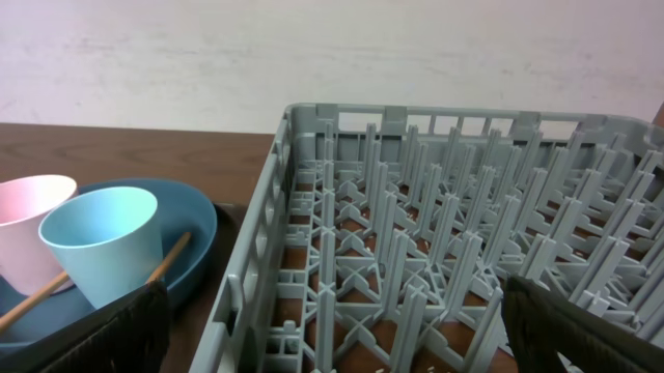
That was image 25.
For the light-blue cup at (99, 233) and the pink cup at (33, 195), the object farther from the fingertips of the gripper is the pink cup.
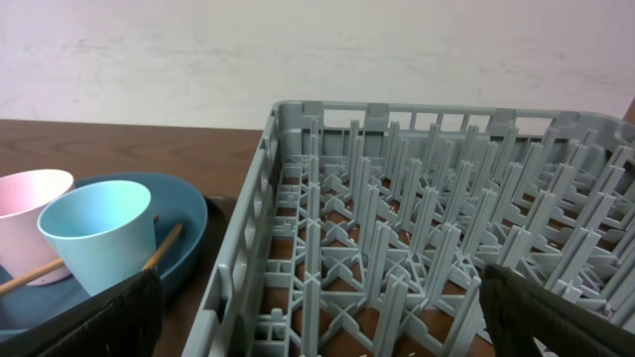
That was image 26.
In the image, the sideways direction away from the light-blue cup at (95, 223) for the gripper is right.
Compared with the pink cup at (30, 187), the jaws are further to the right in the image.
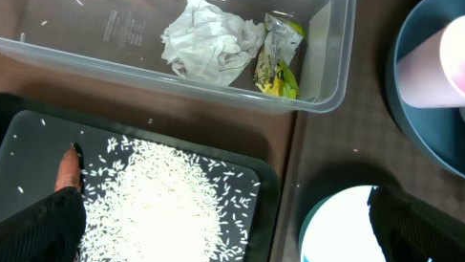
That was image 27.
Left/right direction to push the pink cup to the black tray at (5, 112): left.
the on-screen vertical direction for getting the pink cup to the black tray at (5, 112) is down
